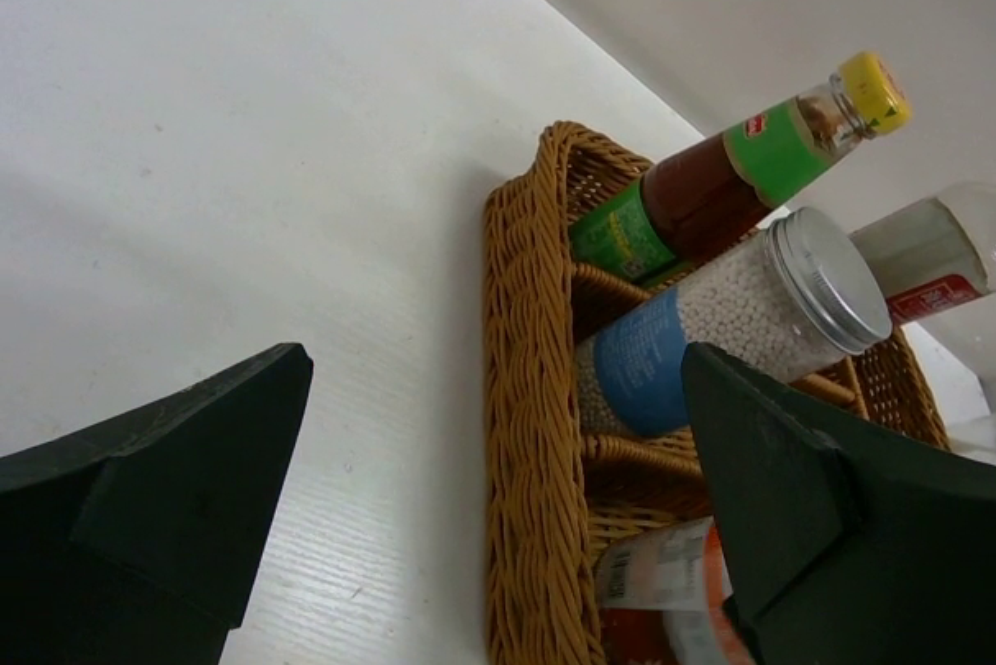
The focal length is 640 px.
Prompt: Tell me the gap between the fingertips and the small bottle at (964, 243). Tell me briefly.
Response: Around 12.4 inches to the small bottle at (964, 243).

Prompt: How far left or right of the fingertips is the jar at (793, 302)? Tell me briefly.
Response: Around 4.1 inches to the right.

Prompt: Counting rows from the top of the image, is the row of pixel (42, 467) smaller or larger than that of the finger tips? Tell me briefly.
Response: The row number is larger for pixel (42, 467).

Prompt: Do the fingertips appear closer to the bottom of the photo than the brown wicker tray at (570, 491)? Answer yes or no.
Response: No.

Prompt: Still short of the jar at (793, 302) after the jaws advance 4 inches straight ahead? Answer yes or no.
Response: no

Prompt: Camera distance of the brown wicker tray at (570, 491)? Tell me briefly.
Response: Roughly 9.2 inches.

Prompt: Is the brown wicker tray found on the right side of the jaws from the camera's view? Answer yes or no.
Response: yes

